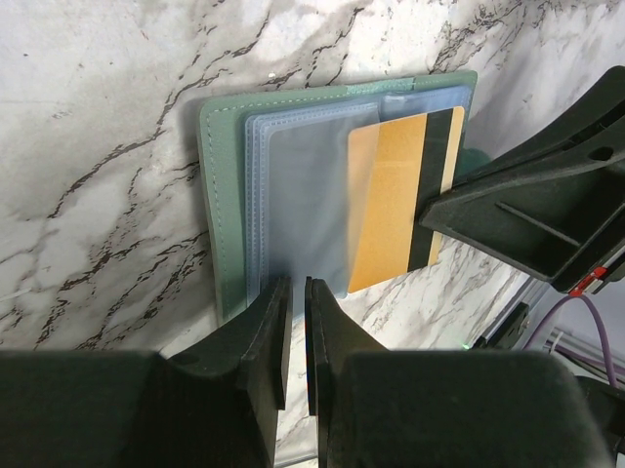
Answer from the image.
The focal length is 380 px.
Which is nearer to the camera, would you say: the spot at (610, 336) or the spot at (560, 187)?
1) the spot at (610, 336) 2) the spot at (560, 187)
2)
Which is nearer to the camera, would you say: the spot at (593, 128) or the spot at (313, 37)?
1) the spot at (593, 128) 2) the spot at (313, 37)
2)
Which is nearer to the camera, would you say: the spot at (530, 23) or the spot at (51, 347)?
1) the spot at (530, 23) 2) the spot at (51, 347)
2)
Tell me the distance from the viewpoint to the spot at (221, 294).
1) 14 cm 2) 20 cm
1)
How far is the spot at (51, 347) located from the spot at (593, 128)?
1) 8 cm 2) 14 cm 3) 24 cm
3)
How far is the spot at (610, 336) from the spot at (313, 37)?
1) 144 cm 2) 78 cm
2)
